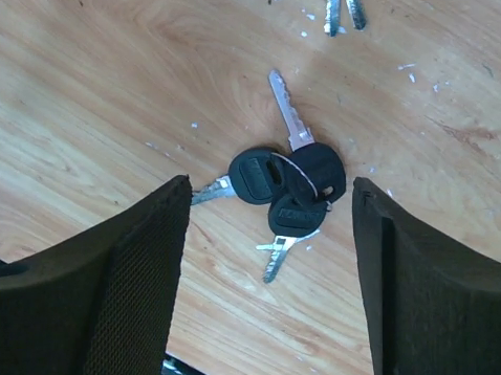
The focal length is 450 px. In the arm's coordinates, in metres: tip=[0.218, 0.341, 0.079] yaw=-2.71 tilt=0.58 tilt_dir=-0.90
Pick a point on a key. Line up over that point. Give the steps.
Key: at (299, 133)
Where the gripper would land: (296, 135)
Gap right in the picture ≈ 0.002 m
Gap up in the picture ≈ 0.001 m
Picture right, in the arm's axes = (cos(yaw), sin(yaw)) = (cos(-2.71), sin(-2.71)) = (-0.908, -0.418)
Picture up, in the arm's axes = (-sin(yaw), cos(yaw)) = (0.418, -0.908)
Move = gap right × picture right + gap up × picture up = 0.002 × (-0.908, -0.418) + 0.001 × (0.418, -0.908) = (-0.001, -0.002) m
Target = tip + move = (0.218, 0.341) + (-0.001, -0.002) = (0.217, 0.339) m
Length of the move = √((-0.001)² + (-0.002)²) = 0.002 m
Lined up to begin with (within 0.02 m)? 0.002 < 0.02, so yes
